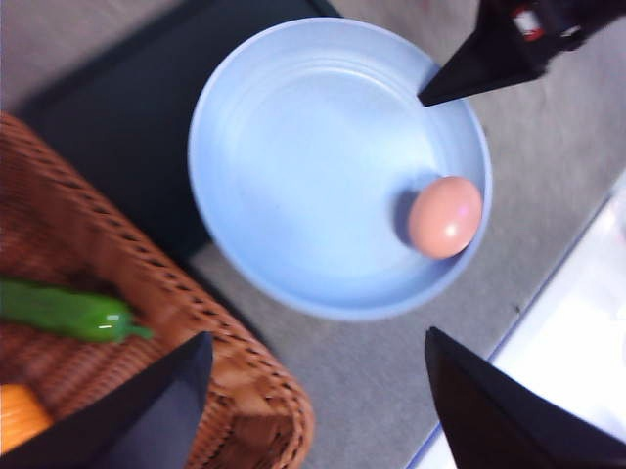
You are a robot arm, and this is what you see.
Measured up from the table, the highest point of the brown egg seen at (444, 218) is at 10.1 cm.
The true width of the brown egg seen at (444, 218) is 4.4 cm.
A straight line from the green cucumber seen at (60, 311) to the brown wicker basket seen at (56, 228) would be 6.5 cm long.
